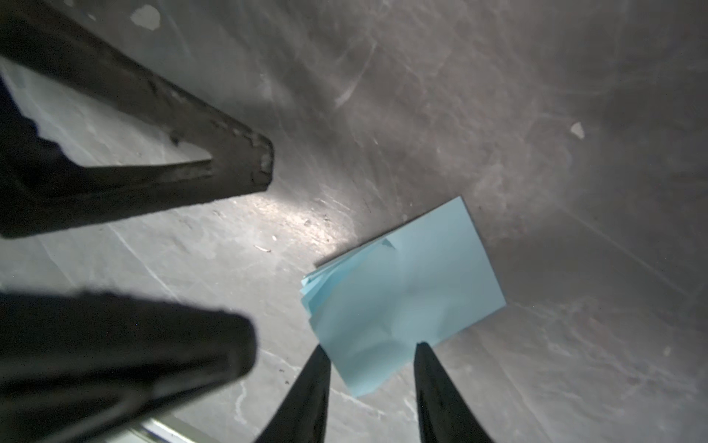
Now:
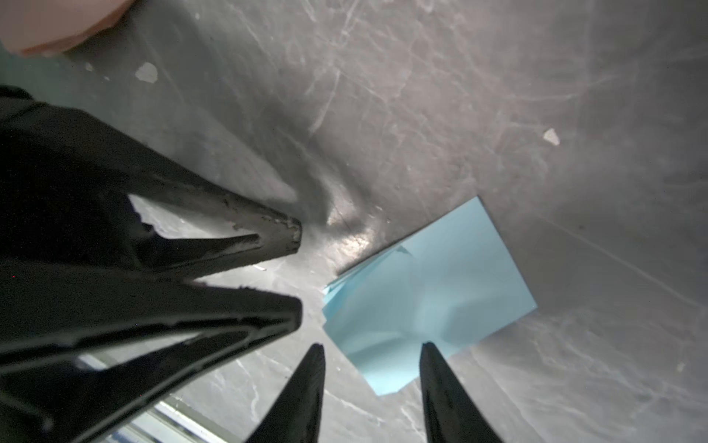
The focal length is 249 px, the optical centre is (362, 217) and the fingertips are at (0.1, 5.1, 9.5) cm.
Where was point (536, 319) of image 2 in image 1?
[543, 307]
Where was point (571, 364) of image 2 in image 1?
[574, 350]
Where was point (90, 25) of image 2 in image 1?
out of view
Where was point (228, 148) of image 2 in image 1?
[240, 112]
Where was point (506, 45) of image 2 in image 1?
[545, 37]
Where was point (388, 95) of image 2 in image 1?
[424, 72]
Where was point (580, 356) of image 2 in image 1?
[583, 342]
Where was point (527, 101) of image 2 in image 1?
[559, 94]
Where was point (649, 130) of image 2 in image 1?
[663, 131]
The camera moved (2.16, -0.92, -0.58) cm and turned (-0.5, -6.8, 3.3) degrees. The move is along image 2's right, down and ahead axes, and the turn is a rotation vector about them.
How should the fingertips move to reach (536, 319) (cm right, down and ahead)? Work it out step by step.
In image 1: (543, 307)
Lens distortion: small
With the camera's turn undone = (543, 307) rotated by (0.5, 6.8, -3.3) degrees = (598, 301)
Parallax in x = 598 − 536 = 62 px
Pixels from centre = 598 − 362 = 236 px
Depth = (focal length × move right − pixels from centre × move ahead) / parallax = (249 × 2.16 − 236 × (-0.58)) / 62 = (537.84 − (-136.88)) / 62 = 674.72 / 62 = 10.9 cm
Right of the camera ≈ 7.6 cm
Down from the camera ≈ 4.2 cm
Offset = (right, down, depth) − fingertips = (7.6, 4.2, 10.9) − (0.1, 5.1, 9.5) = (7.5, -0.9, 1.4) cm
Would the fingertips close on that exact spot? no
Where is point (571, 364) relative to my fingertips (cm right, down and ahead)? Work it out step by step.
In image 1: (574, 350)
Lens distortion: small
With the camera's turn undone = (574, 350) rotated by (0.5, 6.8, -3.3) degrees = (638, 349)
Parallax in x = 638 − 571 = 67 px
Pixels from centre = 638 − 362 = 276 px
Depth = (focal length × move right − pixels from centre × move ahead) / parallax = (249 × 2.16 − 276 × (-0.58)) / 67 = (537.84 − (-160.08)) / 67 = 697.92 / 67 = 10.4 cm
Right of the camera ≈ 8.7 cm
Down from the camera ≈ 5.8 cm
Offset = (right, down, depth) − fingertips = (8.7, 5.8, 10.4) − (0.1, 5.1, 9.5) = (8.6, 0.7, 0.9) cm
Would the fingertips close on that exact spot? no
